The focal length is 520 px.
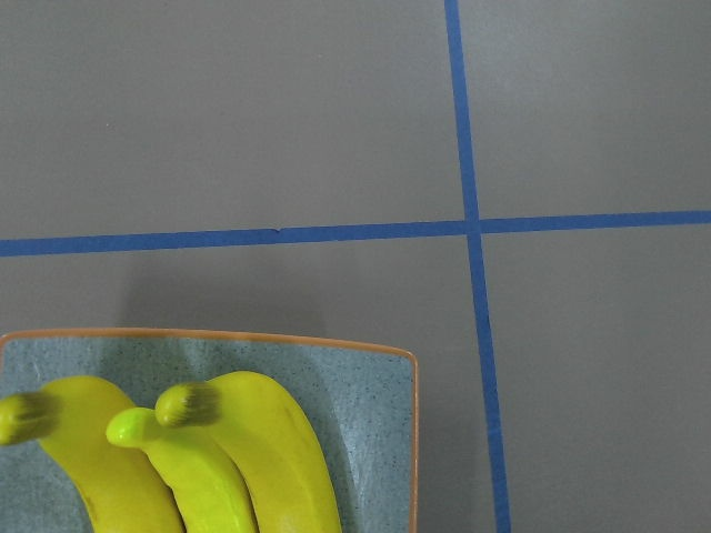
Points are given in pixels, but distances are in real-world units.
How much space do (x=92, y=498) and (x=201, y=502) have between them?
4.7 cm

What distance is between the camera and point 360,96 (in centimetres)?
35.6

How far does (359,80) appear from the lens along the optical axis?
14.07 inches

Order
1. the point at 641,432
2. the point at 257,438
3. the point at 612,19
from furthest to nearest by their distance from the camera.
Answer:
the point at 612,19
the point at 641,432
the point at 257,438

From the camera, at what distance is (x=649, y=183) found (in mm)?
387

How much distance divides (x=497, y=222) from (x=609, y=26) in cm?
18.5

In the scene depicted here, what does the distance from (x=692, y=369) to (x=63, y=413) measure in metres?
0.402

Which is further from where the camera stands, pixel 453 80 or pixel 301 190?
pixel 453 80

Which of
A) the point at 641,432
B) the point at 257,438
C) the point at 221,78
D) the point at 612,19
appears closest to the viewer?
the point at 257,438

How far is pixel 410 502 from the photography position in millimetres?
271

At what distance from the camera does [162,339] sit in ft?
0.859

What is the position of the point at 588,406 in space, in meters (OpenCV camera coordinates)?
(0.162, 0.097, 0.360)

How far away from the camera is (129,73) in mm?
332

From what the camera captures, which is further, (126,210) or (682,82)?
(682,82)

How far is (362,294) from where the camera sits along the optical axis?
34.2cm

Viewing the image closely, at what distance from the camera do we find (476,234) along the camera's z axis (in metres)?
0.359

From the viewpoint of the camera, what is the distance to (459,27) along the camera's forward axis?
1.228ft

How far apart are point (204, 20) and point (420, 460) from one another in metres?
0.324

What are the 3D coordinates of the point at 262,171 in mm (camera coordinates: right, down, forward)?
(-61, -64, 339)

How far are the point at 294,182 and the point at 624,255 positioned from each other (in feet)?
0.803

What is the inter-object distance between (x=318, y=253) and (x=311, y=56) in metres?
0.137

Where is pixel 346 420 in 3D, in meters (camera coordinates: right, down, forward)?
(-0.005, 0.083, 0.283)
